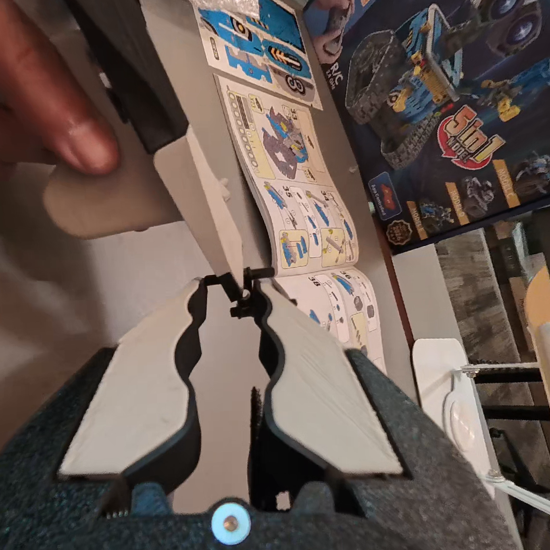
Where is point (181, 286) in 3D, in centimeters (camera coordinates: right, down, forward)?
(-6.4, 0.9, 21.3)

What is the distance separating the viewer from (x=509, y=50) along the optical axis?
0.333 meters

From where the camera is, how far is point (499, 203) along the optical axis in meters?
0.360

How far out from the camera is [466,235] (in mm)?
3324

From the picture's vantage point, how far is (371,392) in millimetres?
80

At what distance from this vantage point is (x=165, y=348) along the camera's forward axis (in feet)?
0.289

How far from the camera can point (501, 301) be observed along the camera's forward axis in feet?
11.536

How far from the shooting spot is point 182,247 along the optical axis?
22.4 cm

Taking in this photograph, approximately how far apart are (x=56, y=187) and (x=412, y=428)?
128mm

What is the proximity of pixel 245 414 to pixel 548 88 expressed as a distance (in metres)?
0.362

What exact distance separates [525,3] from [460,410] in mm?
410

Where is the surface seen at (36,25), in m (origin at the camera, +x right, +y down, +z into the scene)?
(-0.067, -0.068, 0.092)

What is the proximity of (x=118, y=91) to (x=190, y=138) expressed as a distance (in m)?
0.023

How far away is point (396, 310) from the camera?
41.3 cm

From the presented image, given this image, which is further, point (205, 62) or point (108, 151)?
point (205, 62)
